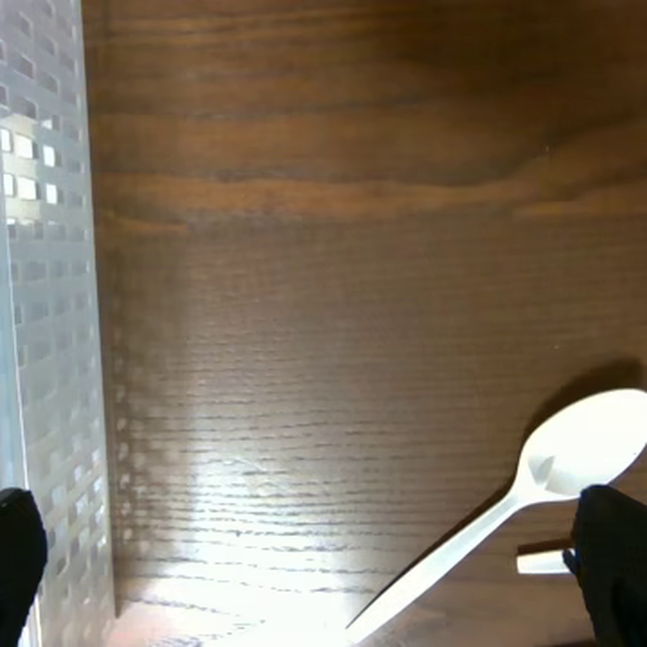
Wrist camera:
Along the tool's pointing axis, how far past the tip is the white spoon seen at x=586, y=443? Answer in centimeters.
12.8
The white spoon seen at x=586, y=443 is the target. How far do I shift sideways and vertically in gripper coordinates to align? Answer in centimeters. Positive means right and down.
[12.0, 7.6]
